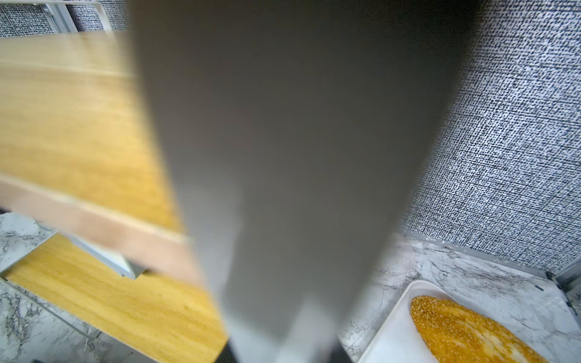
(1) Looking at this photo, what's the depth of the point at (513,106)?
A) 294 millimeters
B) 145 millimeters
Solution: A) 294 millimeters
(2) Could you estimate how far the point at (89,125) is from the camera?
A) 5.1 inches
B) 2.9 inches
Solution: B) 2.9 inches
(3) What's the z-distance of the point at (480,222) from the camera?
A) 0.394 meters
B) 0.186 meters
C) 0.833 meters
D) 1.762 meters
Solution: A) 0.394 meters
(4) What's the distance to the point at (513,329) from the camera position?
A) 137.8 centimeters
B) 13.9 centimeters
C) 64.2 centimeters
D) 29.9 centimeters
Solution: D) 29.9 centimeters
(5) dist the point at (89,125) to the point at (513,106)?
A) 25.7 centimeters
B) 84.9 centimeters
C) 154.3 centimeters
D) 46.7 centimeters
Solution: D) 46.7 centimeters
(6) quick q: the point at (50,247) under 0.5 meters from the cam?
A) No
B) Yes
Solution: B) Yes
